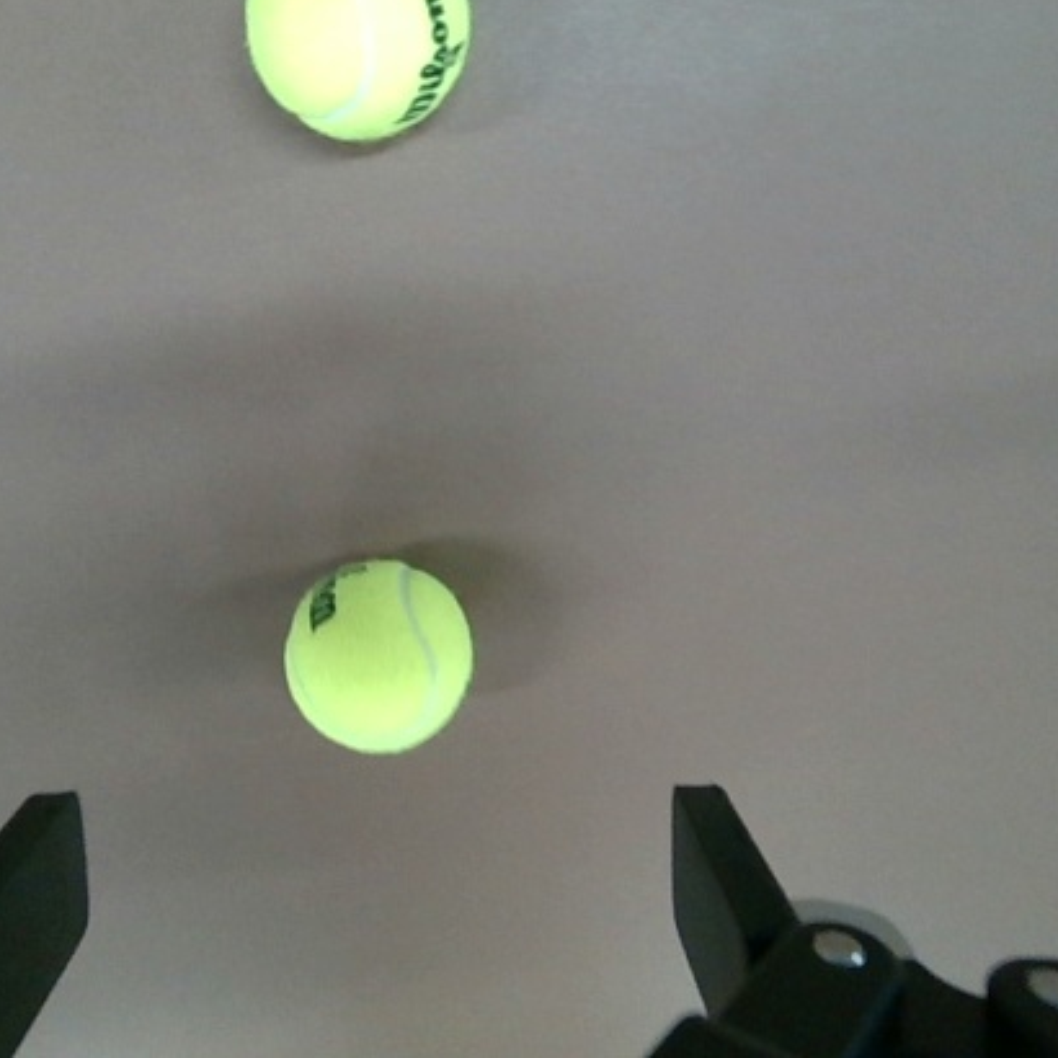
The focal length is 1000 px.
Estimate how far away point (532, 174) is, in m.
0.342
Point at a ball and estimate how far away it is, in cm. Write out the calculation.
Pixel: (354, 6)
Edges: (246, 19), (468, 19)
Size in pixels = 468 - 246 = 222 px
True size ≈ 6.5 cm
Distance = focal length · true size / size in pixels = 1000 · 6.5 / 222 = 29.3 cm
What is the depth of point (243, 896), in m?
0.426
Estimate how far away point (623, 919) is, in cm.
42.2
